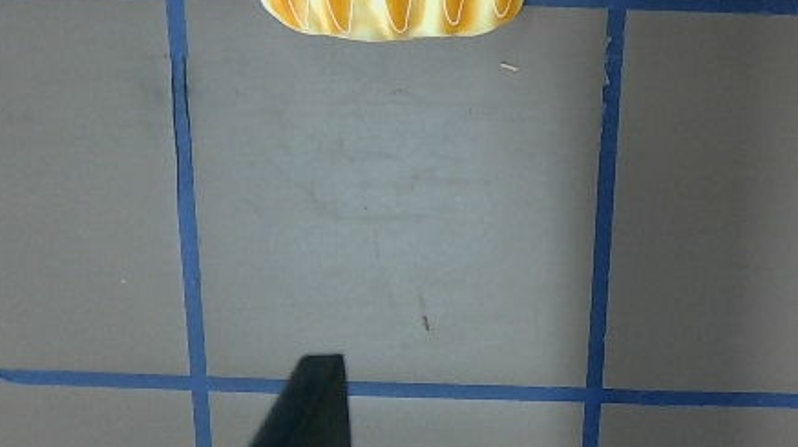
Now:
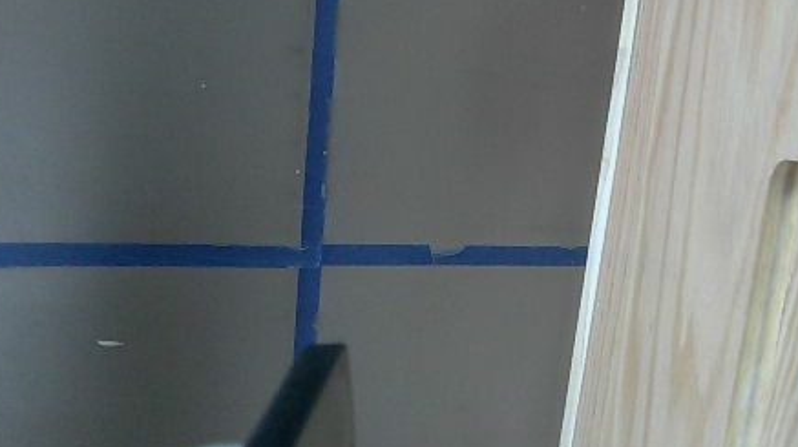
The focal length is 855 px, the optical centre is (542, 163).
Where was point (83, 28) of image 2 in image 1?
out of view
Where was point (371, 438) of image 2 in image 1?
out of view
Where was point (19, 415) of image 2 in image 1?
out of view
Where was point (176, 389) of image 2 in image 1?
out of view
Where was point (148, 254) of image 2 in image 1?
out of view
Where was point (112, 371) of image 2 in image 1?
out of view
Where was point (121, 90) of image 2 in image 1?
out of view
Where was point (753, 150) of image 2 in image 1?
out of view
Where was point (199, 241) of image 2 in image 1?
out of view
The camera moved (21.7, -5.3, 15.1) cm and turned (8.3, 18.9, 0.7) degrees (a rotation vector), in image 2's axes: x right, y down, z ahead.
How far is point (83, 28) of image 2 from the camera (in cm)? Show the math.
Match in image 1: out of view, so can't triangulate
Depth by eye ≈ 34.5 cm
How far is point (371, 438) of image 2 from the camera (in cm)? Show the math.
Match in image 1: out of view, so can't triangulate
Depth by eye ≈ 40.2 cm
